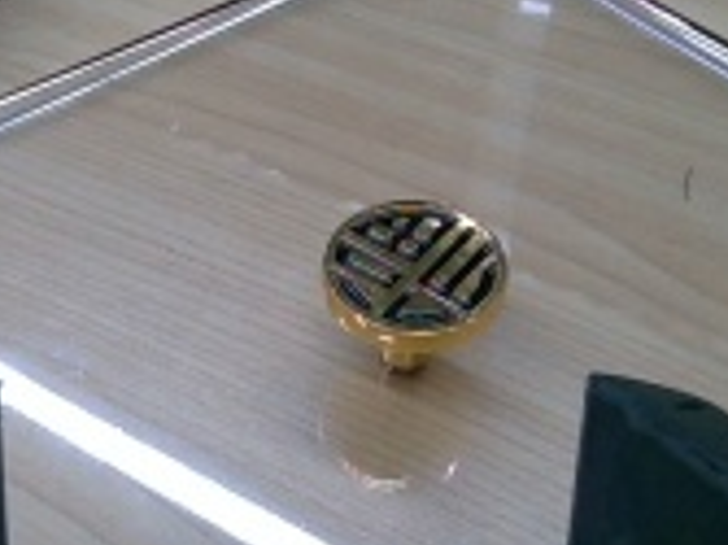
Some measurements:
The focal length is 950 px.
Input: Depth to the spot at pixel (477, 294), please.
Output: Judging by eye, the spot at pixel (477, 294) is 171 millimetres from the camera.
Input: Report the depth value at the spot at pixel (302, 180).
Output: Looking through the camera, the spot at pixel (302, 180) is about 232 millimetres away.
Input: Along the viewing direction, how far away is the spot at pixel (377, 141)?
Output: Seen from the camera, the spot at pixel (377, 141) lies at a depth of 242 millimetres.
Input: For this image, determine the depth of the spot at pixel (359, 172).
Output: Along the camera's viewing axis, the spot at pixel (359, 172) is 235 millimetres out.
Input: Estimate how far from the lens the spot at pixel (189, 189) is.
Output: The distance from the camera to the spot at pixel (189, 189) is 229 millimetres.
